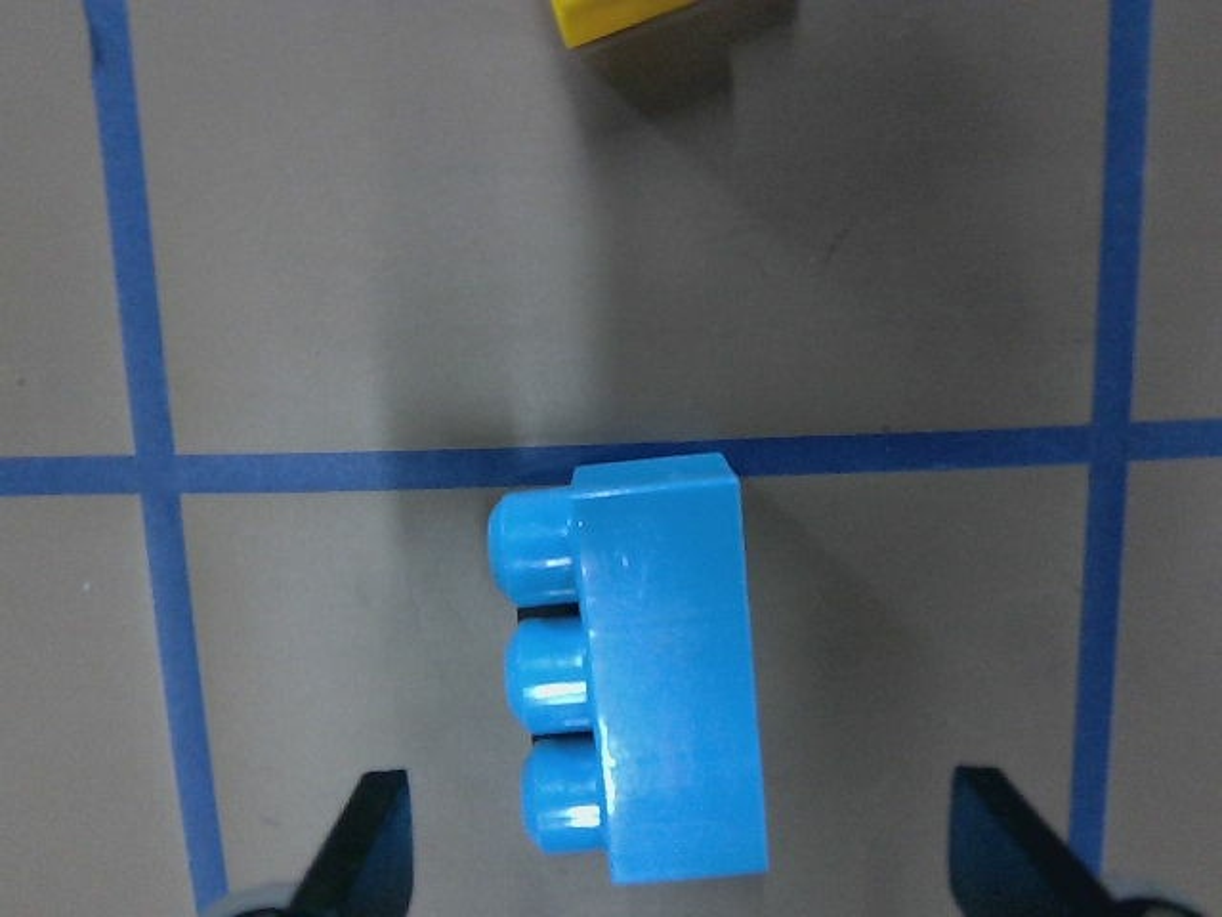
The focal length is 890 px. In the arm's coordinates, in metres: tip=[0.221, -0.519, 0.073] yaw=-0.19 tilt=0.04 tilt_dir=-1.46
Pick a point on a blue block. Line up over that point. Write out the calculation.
Blue block: at (638, 686)
Spot straight below the gripper: (671, 698)
Error right in the picture ≈ -0.008 m
Error up in the picture ≈ 0.003 m
Picture right, in the arm's axes = (cos(yaw), sin(yaw)) = (cos(-0.19), sin(-0.19)) = (0.982, -0.189)
Picture up, in the arm's axes = (-sin(yaw), cos(yaw)) = (0.189, 0.982)
Move = error right × picture right + error up × picture up = -0.008 × (0.982, -0.189) + 0.003 × (0.189, 0.982) = (-0.007, 0.004) m
Goal = tip + move = (0.221, -0.519) + (-0.007, 0.004) = (0.214, -0.515) m
Distance to move = √((-0.007)² + 0.004²) = 0.008 m
Lined up before moving (within 0.02 m)? 0.008 < 0.02, so yes
